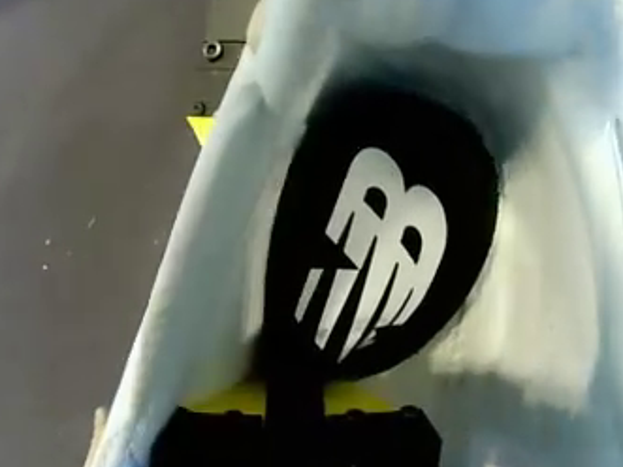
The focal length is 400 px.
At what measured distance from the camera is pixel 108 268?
0.477 feet

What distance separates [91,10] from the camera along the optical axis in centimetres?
15.7

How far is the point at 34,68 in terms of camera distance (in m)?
0.16

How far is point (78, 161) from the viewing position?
15.0 cm

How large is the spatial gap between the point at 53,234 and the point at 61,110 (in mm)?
59

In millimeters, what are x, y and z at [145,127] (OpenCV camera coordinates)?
(-68, -43, 149)

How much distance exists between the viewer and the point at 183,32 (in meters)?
0.15

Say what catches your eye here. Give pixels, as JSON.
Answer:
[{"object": "insole", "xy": [373, 238]}]

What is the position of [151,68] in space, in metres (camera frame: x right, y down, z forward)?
(-0.069, -0.071, 0.151)

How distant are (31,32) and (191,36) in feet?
0.35

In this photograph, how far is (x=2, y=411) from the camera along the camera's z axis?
144 millimetres

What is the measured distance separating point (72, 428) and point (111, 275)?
0.08 metres

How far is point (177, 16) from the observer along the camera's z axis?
153mm

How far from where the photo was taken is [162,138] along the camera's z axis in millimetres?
148

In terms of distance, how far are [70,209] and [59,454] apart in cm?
11.8
